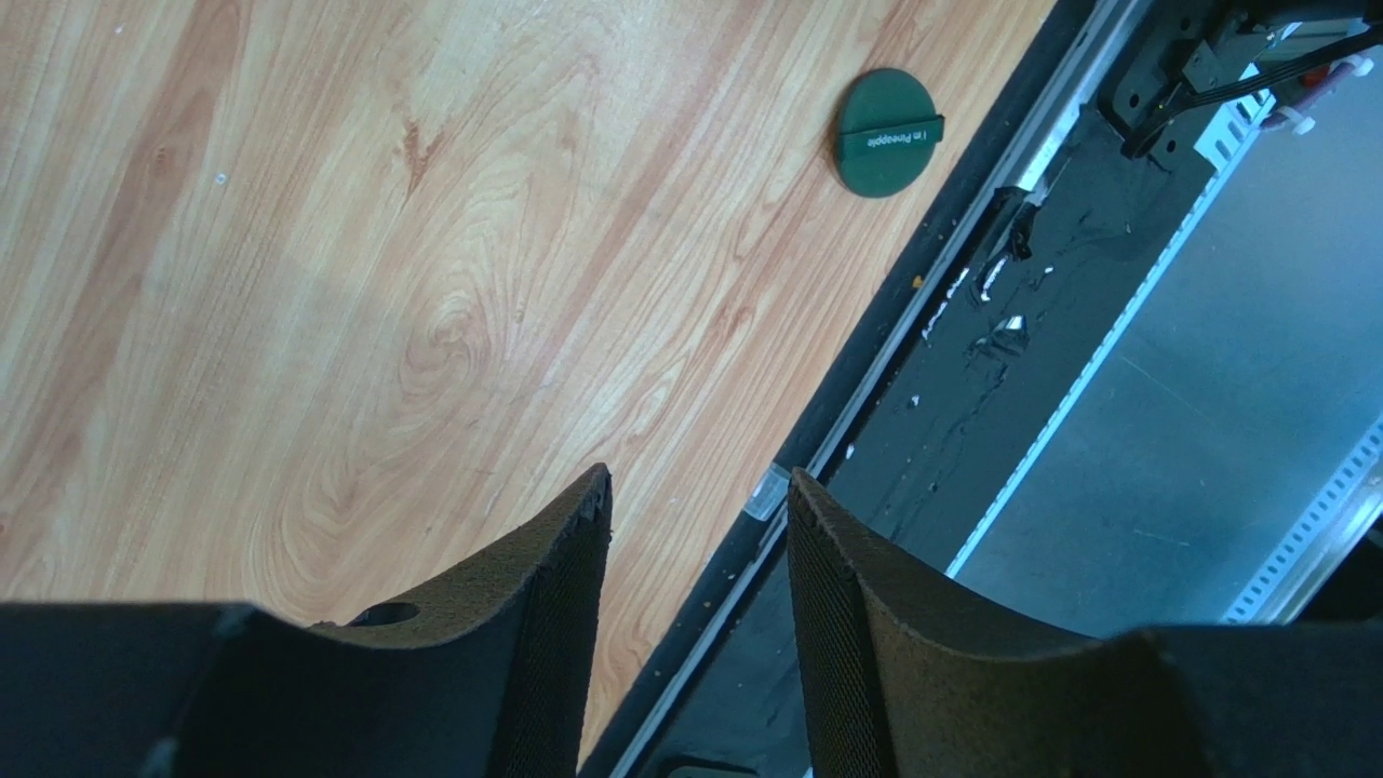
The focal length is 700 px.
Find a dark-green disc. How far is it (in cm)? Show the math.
Position in the image: (890, 125)
Opposite edges: (856, 193), (913, 78)
Size in the image = √((913 − 856)² + (193 − 78)²) = 128 px
Real size ≈ 5.3 cm
Depth = focal length × real size / size in the image = 700 × 5.3 / 128 = 29.0 cm
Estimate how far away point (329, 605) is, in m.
0.293
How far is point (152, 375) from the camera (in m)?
0.237
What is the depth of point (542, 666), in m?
0.079
